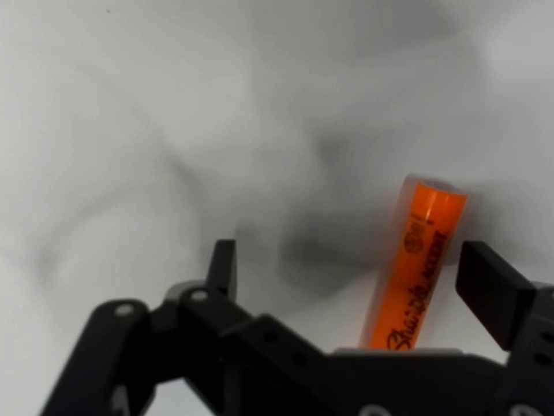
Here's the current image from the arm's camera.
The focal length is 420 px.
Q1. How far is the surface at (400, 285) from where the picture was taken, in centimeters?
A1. 16.6 centimeters

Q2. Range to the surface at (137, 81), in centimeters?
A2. 16.6 centimeters

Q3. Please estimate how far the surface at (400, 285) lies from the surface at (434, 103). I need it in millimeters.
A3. 71 millimeters

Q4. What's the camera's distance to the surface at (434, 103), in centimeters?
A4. 16.2 centimeters

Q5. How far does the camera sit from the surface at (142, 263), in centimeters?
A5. 18.5 centimeters

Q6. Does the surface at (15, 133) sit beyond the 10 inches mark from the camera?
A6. no

